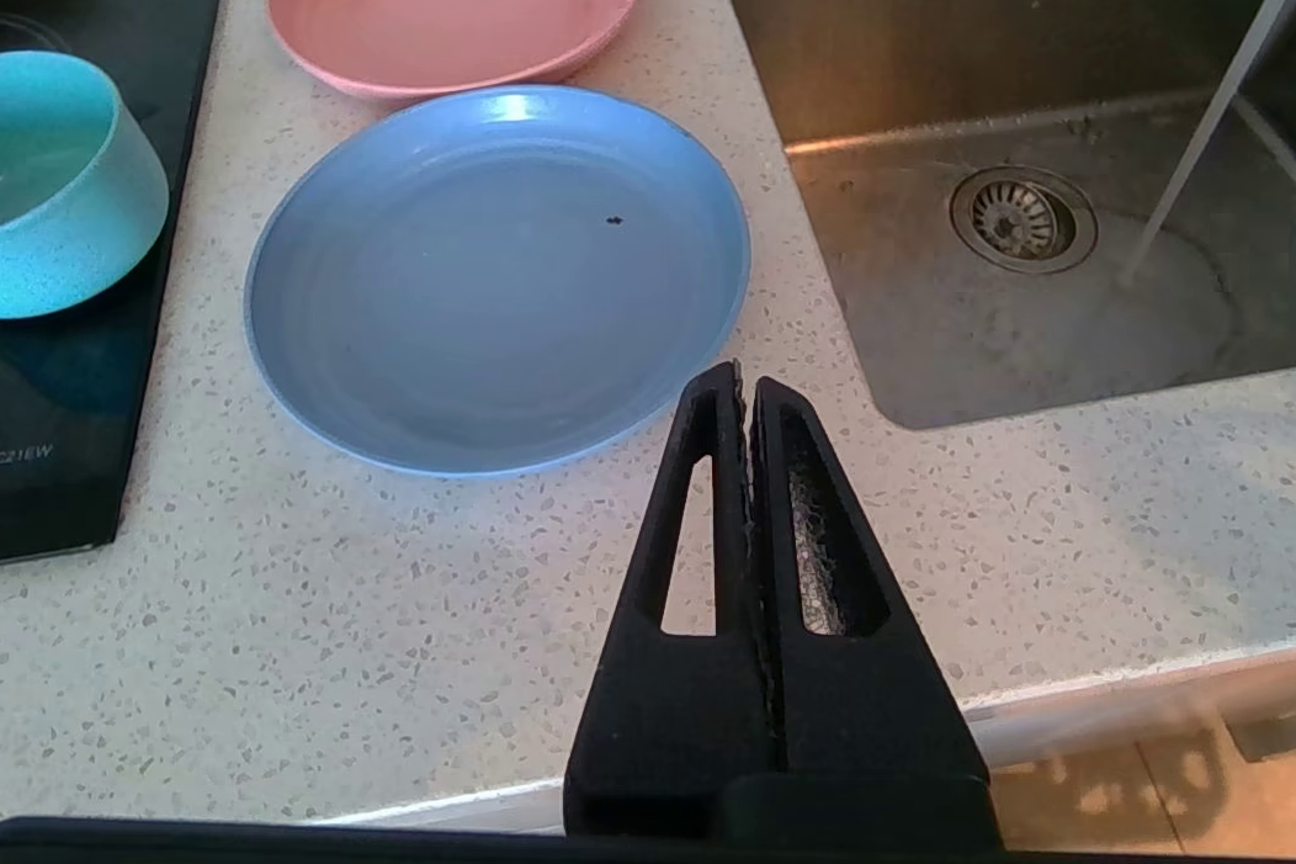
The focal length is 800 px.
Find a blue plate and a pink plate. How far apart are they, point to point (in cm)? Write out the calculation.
Blue plate: at (502, 258), depth ≈ 35.0 cm
Pink plate: at (397, 36), depth ≈ 42.9 cm
Gap in the image plane ≈ 15.7 cm
Depth gap = 42.9 - 35.0 = 7.9 cm
Straight-line distance = √(gap in the image plane² + depth gap²) = √(15.7² + 7.9²) = 17.6 cm
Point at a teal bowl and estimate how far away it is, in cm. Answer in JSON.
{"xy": [20, 187], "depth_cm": 36.2}
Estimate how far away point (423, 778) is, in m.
0.25
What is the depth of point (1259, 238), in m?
0.63
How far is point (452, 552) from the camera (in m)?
0.29
